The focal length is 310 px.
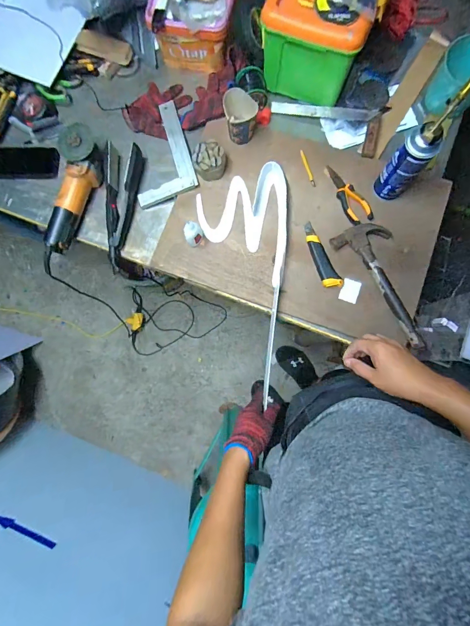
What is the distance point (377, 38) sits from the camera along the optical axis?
0.754 m

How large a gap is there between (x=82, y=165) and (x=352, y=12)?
2.073ft

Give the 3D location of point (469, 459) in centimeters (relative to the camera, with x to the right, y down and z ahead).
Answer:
(21.7, 13.5, 28.7)

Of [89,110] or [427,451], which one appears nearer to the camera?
[427,451]

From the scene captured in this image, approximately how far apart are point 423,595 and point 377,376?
30.5 cm

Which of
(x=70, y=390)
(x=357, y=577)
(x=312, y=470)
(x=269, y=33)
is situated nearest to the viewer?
(x=357, y=577)

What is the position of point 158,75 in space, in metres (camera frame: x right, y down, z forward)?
(-0.201, -0.621, 0.811)

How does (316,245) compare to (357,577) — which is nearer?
(357,577)

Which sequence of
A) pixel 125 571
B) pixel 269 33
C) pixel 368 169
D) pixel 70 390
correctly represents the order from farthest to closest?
1. pixel 70 390
2. pixel 125 571
3. pixel 368 169
4. pixel 269 33

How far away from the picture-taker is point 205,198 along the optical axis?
73.8 cm

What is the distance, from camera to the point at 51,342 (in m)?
1.422

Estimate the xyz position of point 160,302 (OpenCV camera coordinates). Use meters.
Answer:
(-0.351, -0.048, 1.463)

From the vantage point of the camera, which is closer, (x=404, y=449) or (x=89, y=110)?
(x=404, y=449)

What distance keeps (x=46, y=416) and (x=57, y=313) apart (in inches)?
18.77

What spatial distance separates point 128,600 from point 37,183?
4.771 feet

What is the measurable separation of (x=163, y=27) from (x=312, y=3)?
33.3 cm

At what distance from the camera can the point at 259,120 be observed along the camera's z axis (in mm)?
765

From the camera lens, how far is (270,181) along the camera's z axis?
0.710m

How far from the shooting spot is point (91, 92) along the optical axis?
0.807 meters

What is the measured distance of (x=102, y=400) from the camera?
4.643 ft

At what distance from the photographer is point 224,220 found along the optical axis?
0.731 m

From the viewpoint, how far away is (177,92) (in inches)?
31.67

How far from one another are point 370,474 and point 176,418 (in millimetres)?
1140
